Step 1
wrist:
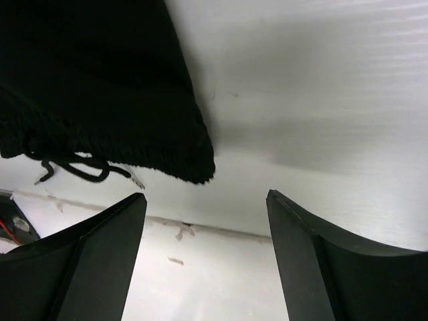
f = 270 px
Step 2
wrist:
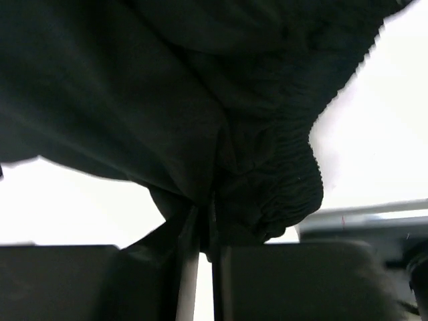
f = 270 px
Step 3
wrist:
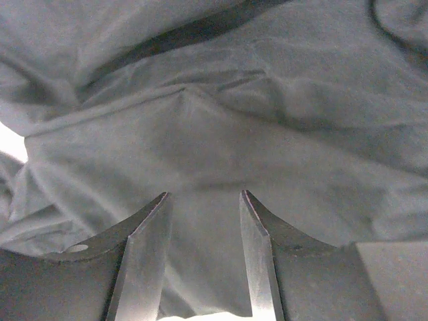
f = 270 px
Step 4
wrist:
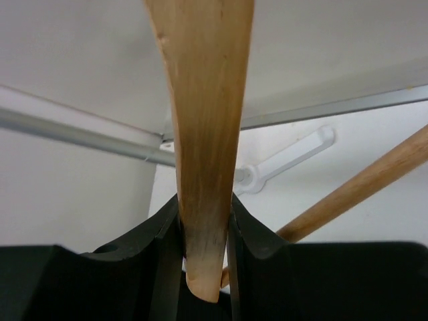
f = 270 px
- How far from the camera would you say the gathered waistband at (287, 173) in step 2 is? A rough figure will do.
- Maybe 0.15m.
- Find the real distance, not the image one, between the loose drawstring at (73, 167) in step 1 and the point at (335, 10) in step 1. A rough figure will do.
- It comes to 0.24m.
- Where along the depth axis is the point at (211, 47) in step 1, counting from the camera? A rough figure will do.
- Approximately 0.15m.
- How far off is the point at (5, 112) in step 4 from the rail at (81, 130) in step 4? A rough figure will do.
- 0.07m
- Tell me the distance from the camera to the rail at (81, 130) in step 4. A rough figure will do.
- It's roughly 0.31m from the lens.
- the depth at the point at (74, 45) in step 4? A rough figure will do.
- Approximately 0.43m.
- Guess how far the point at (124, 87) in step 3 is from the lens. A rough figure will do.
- It's 0.18m away.
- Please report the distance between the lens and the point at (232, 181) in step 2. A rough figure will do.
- 0.14m, roughly.
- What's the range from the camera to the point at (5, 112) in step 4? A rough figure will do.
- It's about 0.26m away.
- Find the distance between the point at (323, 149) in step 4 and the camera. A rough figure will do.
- Around 0.45m.
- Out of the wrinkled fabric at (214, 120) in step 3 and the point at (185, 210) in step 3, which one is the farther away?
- Probably the point at (185, 210) in step 3.
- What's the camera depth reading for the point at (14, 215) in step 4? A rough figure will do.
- The camera is 0.68m from the point at (14, 215) in step 4.
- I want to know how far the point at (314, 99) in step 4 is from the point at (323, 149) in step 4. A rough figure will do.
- Best guess: 0.09m.
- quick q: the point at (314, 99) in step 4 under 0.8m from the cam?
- Yes
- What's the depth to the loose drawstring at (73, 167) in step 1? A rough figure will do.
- 0.24m or so.
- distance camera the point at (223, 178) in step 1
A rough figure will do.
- Around 0.19m.
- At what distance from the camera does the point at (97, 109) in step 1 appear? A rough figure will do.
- About 0.17m from the camera.
